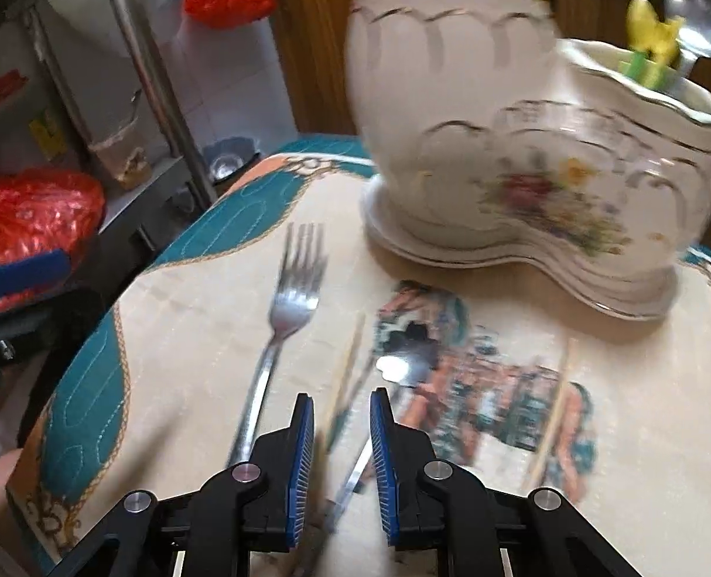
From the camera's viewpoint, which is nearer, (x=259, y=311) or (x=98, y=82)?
(x=259, y=311)

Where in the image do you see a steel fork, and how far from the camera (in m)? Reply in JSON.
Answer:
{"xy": [279, 331], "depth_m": 0.175}

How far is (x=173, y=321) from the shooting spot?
0.187m

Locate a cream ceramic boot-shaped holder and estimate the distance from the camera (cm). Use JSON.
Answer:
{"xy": [519, 155], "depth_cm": 11.5}

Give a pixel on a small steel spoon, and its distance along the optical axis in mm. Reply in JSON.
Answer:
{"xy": [390, 373], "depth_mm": 153}

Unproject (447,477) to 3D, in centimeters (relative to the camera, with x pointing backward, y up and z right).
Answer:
(-7.2, -4.2, 2.1)

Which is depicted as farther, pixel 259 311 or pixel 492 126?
pixel 259 311

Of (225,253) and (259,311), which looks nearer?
(259,311)

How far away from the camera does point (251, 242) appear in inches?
8.62

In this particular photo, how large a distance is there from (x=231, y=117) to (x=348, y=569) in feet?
3.601

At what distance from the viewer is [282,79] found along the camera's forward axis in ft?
3.523

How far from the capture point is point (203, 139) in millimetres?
875

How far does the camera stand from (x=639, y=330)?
144 mm

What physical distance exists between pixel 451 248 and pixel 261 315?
0.101 meters

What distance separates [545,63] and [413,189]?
77mm

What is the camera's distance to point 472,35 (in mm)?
89

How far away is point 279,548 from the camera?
58 mm

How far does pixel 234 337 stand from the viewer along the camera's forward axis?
0.577 ft

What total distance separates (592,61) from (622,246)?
72 millimetres

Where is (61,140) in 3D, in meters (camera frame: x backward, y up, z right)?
(-0.422, 0.265, -0.492)
